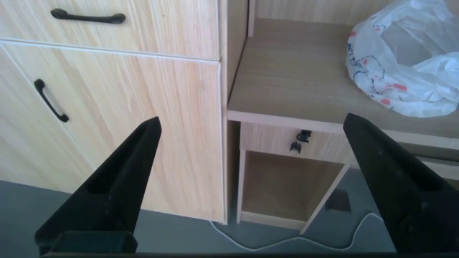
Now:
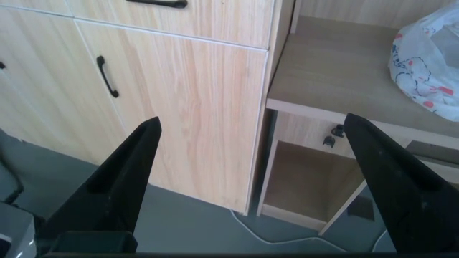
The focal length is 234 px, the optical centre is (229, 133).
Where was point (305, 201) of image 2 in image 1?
[283, 202]
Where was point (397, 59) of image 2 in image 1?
[353, 58]
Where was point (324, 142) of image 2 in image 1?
[291, 148]
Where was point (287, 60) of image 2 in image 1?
[246, 66]
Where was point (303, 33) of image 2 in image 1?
[260, 36]
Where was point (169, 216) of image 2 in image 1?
[146, 236]
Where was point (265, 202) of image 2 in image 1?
[243, 209]
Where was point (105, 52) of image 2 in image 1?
[43, 75]
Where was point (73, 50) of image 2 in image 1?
[5, 74]
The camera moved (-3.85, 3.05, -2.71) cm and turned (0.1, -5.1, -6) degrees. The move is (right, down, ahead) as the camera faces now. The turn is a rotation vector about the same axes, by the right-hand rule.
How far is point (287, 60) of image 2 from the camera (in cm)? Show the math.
In image 1: (246, 66)
Lens distortion: small
Without the rotation = (246, 66) rotated by (-0.1, 5.1, 6) degrees = (274, 69)
Parallax in x = 274 − 287 = -13 px
Pixels from centre = 274 − 229 = 45 px
Depth = (focal length × move right − pixels from centre × move ahead) ÷ parallax = (234 × (-3.85) − 45 × (-2.71)) ÷ (-13) = (-900.9 − (-121.95)) ÷ (-13) = -778.95 ÷ (-13) = 59.9 cm
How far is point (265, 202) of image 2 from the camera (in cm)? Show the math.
In image 1: (243, 209)
Lens distortion: small
Without the rotation = (243, 209) rotated by (-0.1, 5.1, 6) degrees = (256, 212)
Parallax in y = 212 − 202 = 10 px
Pixels from centre = 212 − 133 = 79 px
Depth = (focal length × move down − pixels from centre × move ahead) ÷ parallax = (234 × 3.05 − 79 × (-2.71)) ÷ 10 = (713.7 − (-214.09)) ÷ 10 = 927.79 ÷ 10 = 92.8 cm
